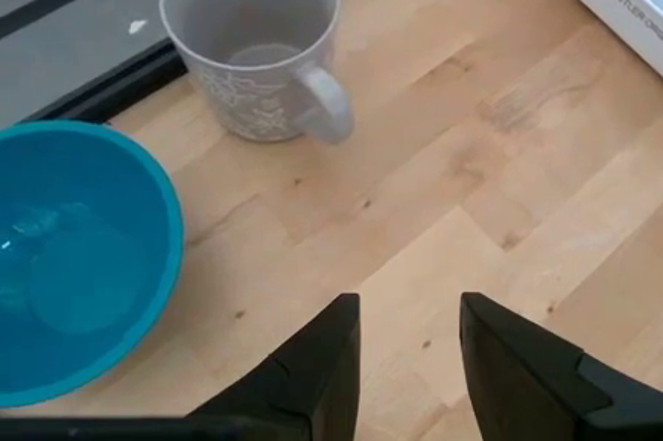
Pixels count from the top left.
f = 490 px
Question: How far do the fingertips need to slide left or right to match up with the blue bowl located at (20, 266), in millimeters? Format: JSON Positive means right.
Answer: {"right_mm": -222}

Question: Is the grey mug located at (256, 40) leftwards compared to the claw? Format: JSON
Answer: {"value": true}

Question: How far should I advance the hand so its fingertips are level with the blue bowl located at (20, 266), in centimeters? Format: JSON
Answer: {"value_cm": 17.6}

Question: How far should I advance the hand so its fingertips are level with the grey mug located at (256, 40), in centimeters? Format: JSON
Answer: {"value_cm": 29.2}

